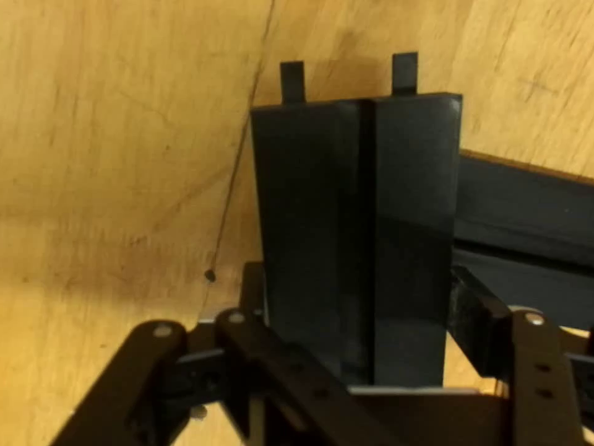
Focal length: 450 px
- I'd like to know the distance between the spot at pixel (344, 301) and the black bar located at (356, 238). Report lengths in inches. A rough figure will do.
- 1 inch
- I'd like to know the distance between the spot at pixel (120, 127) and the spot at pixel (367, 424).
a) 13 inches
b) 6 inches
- b)
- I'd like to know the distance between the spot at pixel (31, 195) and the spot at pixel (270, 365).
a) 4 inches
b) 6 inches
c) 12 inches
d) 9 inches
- b)
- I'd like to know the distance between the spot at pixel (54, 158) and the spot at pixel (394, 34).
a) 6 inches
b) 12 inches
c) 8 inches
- a)
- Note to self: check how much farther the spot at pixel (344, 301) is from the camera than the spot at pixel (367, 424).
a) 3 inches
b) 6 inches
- a)
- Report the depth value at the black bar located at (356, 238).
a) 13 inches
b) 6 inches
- b)
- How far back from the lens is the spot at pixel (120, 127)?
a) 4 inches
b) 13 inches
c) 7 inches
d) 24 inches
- c)
